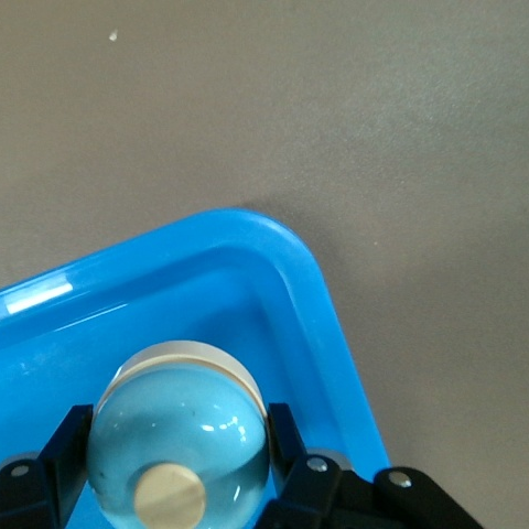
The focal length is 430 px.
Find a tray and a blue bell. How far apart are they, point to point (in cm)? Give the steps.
Tray: at (315, 320), depth ≈ 16.1 cm
Blue bell: at (181, 441), depth ≈ 12.1 cm
Difference in the image plane ≈ 5.7 cm
Depth difference = 16.1 - 12.1 = 4.0 cm
Straight-line distance = sqrt(difference in the image plane^2 + depth difference^2) = sqrt(5.7^2 + 4.0^2) = 7.0 cm
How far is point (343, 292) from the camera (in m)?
0.189
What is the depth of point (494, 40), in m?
0.177
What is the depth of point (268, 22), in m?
0.183
